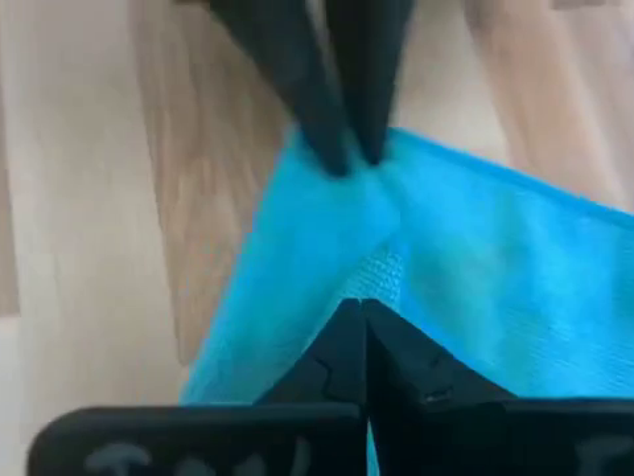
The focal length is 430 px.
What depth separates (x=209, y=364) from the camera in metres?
0.133

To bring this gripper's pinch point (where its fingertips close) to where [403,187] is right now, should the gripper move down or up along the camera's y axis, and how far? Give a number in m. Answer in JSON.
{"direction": "up", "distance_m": 0.038}

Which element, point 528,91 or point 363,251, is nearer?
point 363,251

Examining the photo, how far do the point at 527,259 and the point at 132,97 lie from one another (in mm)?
153

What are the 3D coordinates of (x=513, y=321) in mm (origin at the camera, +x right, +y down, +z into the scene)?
(69, 30, 150)

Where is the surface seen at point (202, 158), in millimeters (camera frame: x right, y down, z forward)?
(-39, -28, 148)

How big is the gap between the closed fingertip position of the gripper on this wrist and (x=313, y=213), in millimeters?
50

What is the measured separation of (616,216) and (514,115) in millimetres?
56

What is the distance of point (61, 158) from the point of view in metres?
0.141

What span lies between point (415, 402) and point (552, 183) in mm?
135

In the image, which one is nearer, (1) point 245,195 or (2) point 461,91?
(1) point 245,195

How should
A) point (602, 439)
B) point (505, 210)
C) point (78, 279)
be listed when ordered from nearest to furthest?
point (602, 439) < point (78, 279) < point (505, 210)

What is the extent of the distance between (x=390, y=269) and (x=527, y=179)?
2.65 inches

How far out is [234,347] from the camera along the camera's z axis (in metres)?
0.135

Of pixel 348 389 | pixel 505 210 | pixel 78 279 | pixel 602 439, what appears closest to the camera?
pixel 602 439

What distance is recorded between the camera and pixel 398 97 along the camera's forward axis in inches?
6.54

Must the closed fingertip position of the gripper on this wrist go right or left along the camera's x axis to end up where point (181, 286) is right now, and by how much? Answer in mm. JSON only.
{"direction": "left", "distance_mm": 54}

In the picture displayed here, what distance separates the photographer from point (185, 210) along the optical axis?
14.3 centimetres

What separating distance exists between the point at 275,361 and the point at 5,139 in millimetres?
114

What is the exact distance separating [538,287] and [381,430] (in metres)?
0.095

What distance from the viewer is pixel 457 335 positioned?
0.480ft

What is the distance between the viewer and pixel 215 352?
134 millimetres

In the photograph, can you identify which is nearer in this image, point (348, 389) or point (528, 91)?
point (348, 389)

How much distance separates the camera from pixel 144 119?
149mm

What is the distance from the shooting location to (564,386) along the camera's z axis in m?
0.146

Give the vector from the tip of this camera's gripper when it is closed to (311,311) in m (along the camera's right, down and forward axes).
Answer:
(-0.013, 0.005, 0.032)

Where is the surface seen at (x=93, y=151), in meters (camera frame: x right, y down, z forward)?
(-0.075, -0.029, 0.143)
